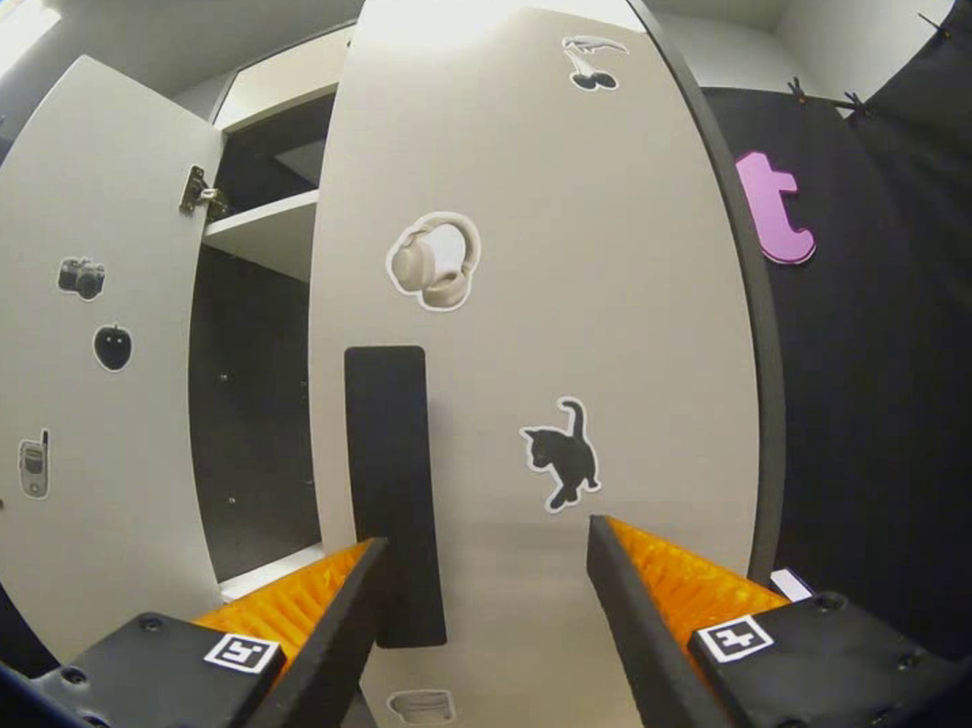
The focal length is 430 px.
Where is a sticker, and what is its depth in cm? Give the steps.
Pixel: (562, 451)
Edges: (527, 463), (593, 447)
Size in the image = sqrt((593 - 527)^2 + (463 - 447)^2) = 68 px
Real size: about 3.9 cm
Depth = focal length * real size / size in the image = 430 * 3.9 / 68 = 24.7 cm
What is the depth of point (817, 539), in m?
0.61
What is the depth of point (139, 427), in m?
0.31
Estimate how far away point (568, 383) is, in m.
0.24
